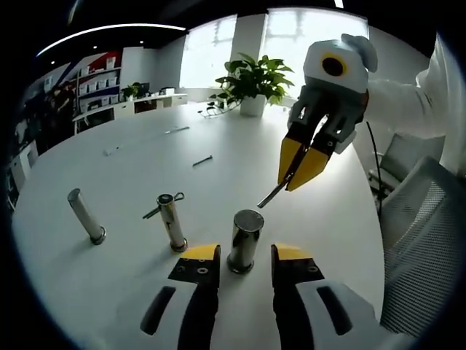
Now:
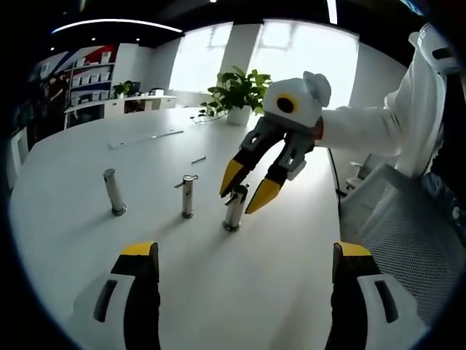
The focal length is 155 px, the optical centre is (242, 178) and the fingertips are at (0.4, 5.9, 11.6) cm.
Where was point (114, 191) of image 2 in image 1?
[85, 216]
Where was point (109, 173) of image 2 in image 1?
[73, 195]
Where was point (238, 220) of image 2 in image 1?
[251, 258]
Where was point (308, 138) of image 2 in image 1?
[356, 107]
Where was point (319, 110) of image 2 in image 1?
[366, 76]
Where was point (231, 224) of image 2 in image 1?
[241, 263]
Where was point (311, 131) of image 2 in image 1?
[359, 99]
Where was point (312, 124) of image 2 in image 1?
[363, 89]
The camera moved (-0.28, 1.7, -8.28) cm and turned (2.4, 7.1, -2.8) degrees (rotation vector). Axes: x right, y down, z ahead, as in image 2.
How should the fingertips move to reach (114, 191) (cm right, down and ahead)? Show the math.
Match in image 1: (85, 216)
Lens distortion: too large to triangulate
Depth ≈ 15.0 cm
Right of the camera ≈ -16.8 cm
Down from the camera ≈ 1.7 cm
From the fingertips = (right, down, depth) - fingertips = (-16.8, 1.7, 15.0) - (0.4, 5.9, 11.6) = (-17.2, -4.2, 3.4) cm
Between the fingers? no
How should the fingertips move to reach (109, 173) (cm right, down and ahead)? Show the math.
Match in image 1: (73, 195)
Lens distortion: too large to triangulate
Depth ≈ 14.1 cm
Right of the camera ≈ -16.8 cm
Down from the camera ≈ -0.6 cm
From the fingertips = (right, down, depth) - fingertips = (-16.8, -0.6, 14.1) - (0.4, 5.9, 11.6) = (-17.2, -6.5, 2.5) cm
Between the fingers? no
